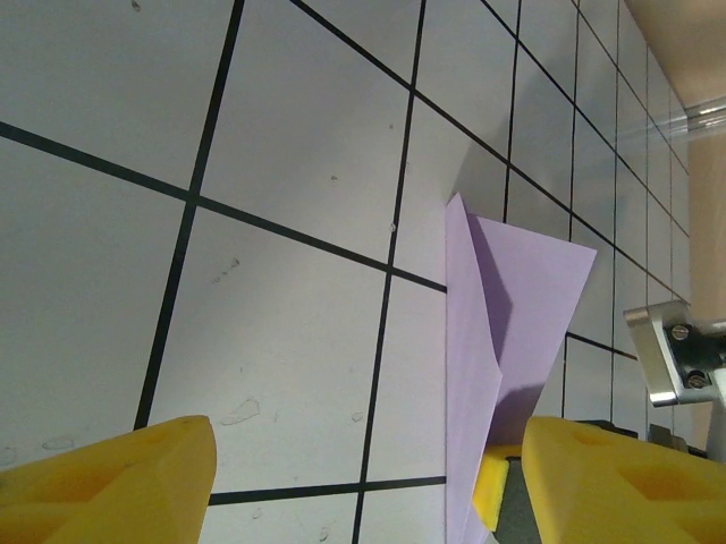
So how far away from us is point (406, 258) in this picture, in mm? Approx. 228 millimetres
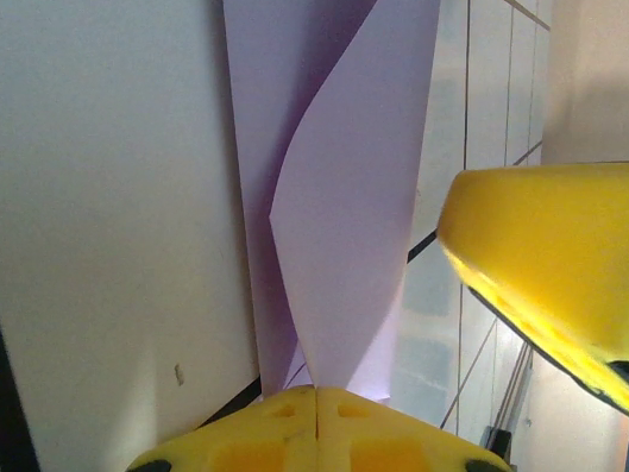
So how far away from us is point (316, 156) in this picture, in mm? Approx. 88 millimetres
